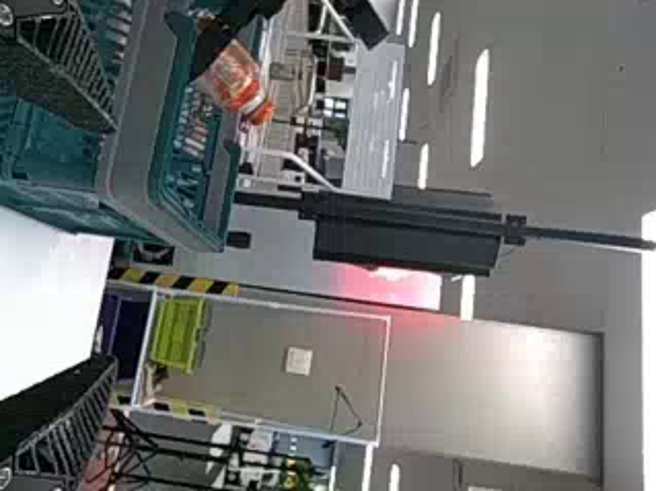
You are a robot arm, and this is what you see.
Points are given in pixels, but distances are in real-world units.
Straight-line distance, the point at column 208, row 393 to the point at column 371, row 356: 86 centimetres.
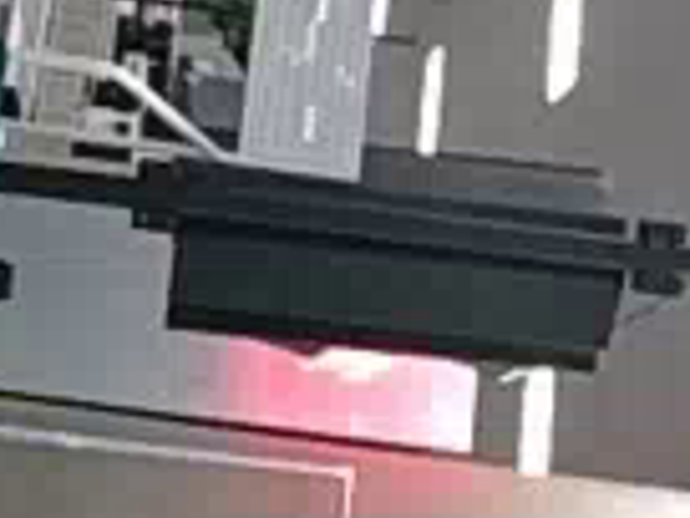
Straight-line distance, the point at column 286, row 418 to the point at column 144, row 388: 32 centimetres.
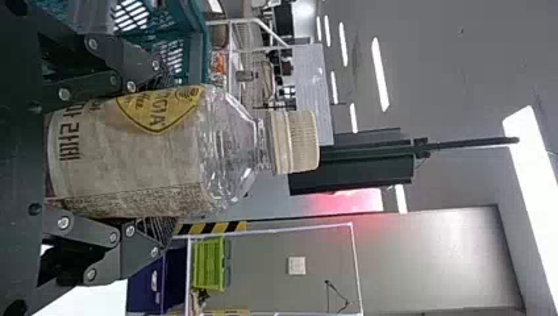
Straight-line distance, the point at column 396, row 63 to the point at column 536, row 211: 288 centimetres.
